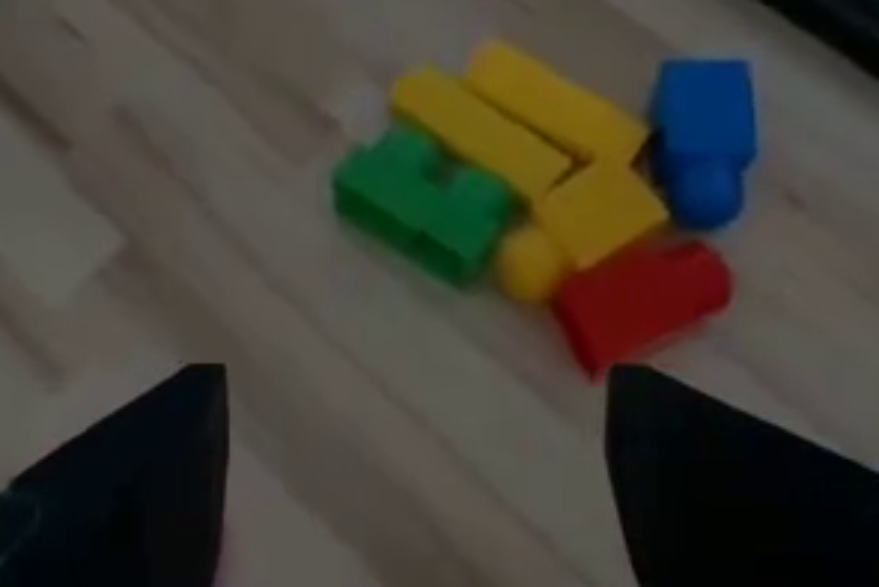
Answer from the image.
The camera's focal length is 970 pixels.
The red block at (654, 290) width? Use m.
0.033
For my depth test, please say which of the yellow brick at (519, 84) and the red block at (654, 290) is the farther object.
yellow brick
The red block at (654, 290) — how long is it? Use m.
0.060
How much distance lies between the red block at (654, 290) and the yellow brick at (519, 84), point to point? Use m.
0.101
